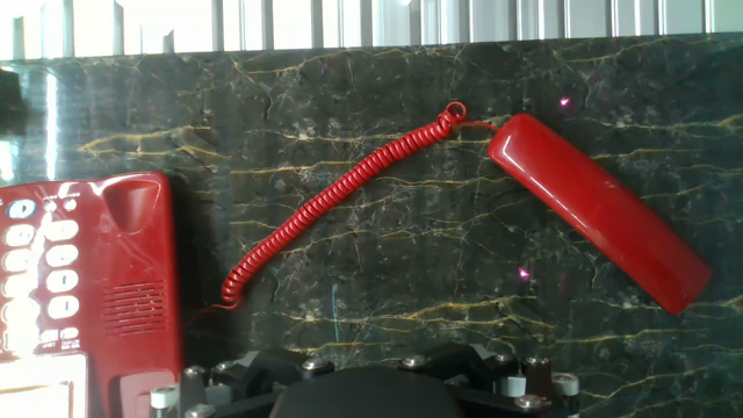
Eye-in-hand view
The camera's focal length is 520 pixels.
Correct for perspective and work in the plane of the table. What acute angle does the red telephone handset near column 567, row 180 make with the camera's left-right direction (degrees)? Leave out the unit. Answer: 41
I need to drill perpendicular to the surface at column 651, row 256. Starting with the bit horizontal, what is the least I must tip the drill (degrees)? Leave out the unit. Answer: 81
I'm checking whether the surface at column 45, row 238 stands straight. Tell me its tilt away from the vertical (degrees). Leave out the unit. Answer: 79
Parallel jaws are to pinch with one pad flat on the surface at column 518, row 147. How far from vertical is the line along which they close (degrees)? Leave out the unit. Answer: 14
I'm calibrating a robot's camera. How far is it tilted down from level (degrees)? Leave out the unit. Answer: 89
